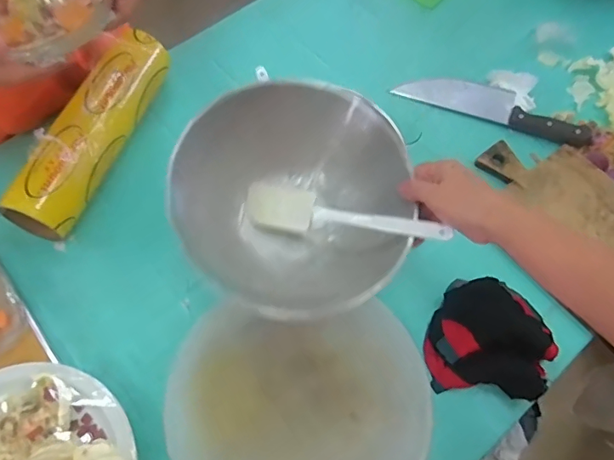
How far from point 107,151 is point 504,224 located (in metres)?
0.524

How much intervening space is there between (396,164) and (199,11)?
2.009 metres

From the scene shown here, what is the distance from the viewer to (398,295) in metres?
0.614

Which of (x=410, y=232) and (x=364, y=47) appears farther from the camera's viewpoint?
(x=364, y=47)

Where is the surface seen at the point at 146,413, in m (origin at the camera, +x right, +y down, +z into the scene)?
(-0.186, 0.213, 0.553)

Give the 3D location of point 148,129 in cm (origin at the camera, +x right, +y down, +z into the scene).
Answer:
(-24.5, -15.5, 73.9)

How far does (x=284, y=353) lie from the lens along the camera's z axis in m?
0.565

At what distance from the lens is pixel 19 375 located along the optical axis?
0.527m

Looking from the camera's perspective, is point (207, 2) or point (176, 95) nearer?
point (176, 95)

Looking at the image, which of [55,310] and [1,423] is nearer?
[1,423]

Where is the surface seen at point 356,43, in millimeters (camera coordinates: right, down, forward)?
(85, -319, 821)

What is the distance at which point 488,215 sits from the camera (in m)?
0.414

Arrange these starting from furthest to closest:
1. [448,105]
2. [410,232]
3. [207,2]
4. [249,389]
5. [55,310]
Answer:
[207,2], [448,105], [55,310], [249,389], [410,232]

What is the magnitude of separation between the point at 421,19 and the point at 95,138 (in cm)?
59.4

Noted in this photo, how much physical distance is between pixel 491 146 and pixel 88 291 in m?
0.607

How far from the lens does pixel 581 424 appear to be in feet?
2.816

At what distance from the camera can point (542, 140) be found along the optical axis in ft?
2.387

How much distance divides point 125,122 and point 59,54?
0.709 feet

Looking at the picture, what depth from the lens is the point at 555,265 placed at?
0.388 m

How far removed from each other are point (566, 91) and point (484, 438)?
0.553m

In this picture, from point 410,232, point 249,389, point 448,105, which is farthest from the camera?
point 448,105

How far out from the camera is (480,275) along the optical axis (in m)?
0.634

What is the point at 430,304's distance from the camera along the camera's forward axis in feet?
2.039
